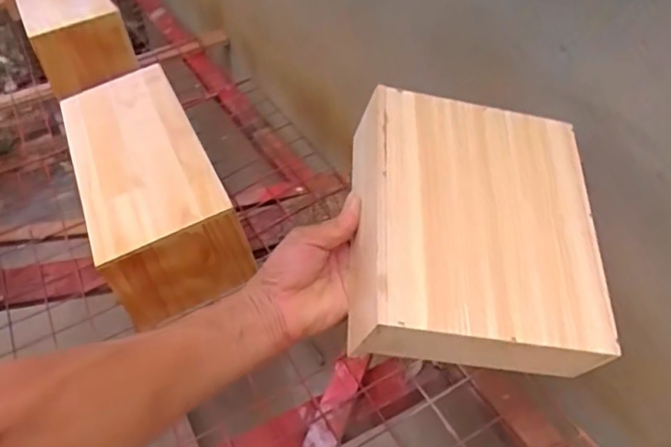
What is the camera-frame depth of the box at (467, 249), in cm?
48.6
